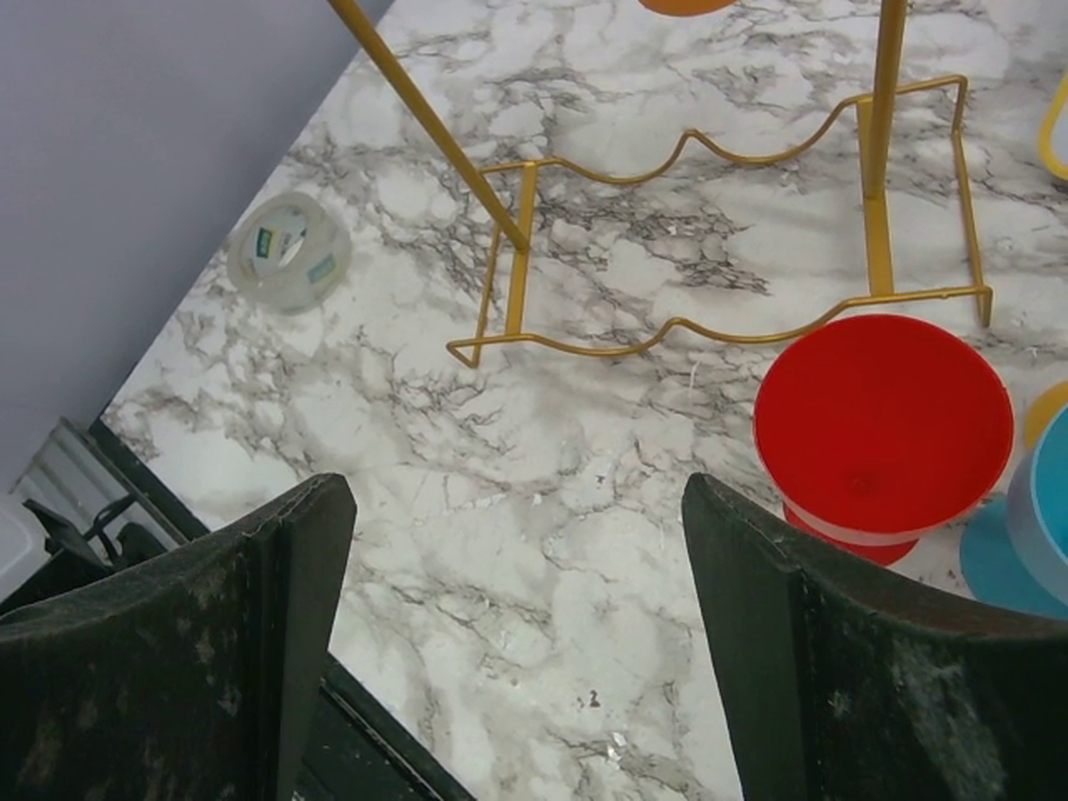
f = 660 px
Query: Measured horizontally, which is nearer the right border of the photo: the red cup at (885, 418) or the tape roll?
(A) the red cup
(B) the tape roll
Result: (A)
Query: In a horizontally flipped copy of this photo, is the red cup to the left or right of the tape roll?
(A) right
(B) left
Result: (B)
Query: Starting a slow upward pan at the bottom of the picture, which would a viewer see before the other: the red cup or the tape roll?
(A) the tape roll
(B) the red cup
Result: (B)
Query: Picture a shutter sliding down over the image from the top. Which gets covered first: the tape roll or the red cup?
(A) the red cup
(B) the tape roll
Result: (B)
